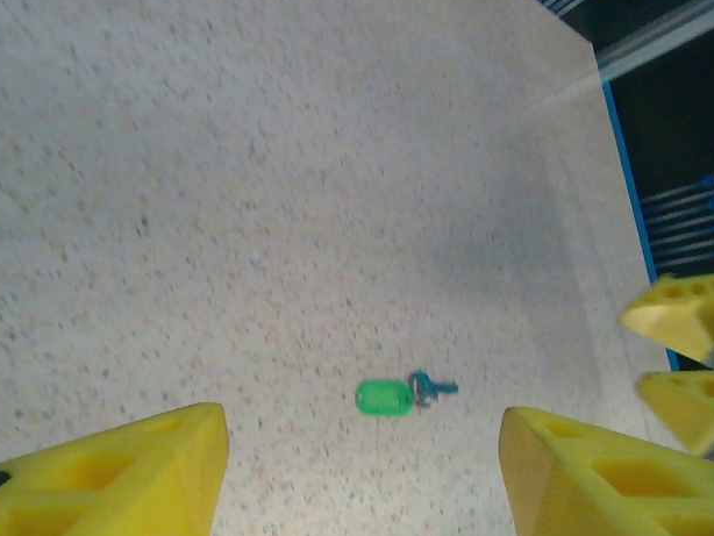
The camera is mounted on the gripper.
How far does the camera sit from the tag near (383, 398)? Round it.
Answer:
It's about 31 cm away.
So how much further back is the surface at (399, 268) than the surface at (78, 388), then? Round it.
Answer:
Something like 15 cm.
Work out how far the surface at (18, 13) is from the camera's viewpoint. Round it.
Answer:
22 cm or so.
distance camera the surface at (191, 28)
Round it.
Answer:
The depth is 28 cm.
